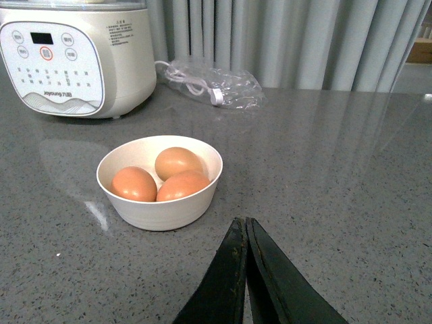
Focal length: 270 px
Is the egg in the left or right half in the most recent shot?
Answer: left
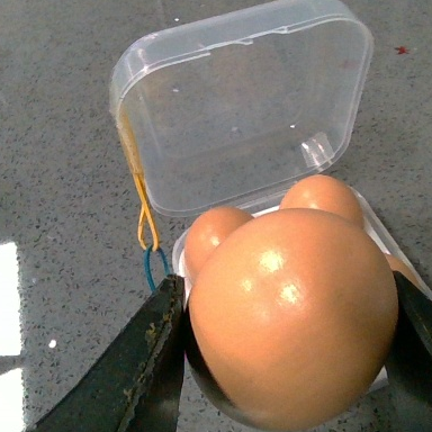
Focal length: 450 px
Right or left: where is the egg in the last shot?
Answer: right
